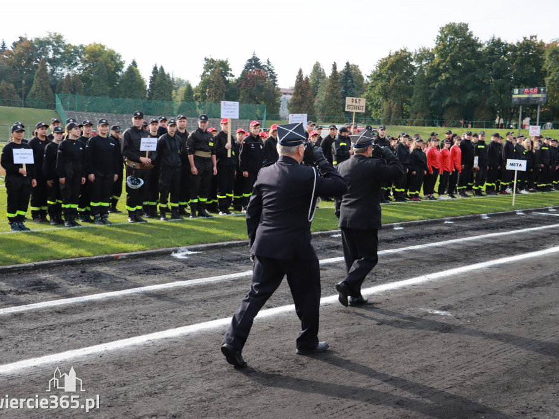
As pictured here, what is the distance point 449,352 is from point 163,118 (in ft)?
37.1

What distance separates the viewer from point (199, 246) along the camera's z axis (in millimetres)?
10610

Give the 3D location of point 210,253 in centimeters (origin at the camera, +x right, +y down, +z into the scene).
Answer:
(-135, 85, 1032)

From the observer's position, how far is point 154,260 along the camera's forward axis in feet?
31.6

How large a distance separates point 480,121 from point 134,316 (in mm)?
77821

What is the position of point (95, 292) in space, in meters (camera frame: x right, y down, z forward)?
(-2.60, 1.17, 7.49)

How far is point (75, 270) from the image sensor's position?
344 inches

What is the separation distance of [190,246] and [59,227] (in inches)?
144

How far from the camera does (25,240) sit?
1043 cm

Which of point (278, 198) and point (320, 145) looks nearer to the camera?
point (278, 198)

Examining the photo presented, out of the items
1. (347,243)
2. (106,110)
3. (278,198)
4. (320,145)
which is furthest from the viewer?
(106,110)

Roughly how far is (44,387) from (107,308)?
2269mm

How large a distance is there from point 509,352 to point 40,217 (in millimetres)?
11272

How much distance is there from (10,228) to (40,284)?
4.86 meters

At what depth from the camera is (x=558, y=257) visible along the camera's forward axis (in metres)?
10.7

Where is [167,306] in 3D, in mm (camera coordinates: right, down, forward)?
(-1462, 1265, 6942)

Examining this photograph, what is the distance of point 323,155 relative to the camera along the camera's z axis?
561 centimetres

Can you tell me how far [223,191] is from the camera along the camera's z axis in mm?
15118

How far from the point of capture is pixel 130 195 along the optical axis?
13221 mm

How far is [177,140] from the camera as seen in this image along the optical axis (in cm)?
1379

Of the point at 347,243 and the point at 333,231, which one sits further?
the point at 333,231

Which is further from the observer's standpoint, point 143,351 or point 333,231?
point 333,231

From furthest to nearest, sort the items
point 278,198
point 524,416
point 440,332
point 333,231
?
1. point 333,231
2. point 440,332
3. point 278,198
4. point 524,416
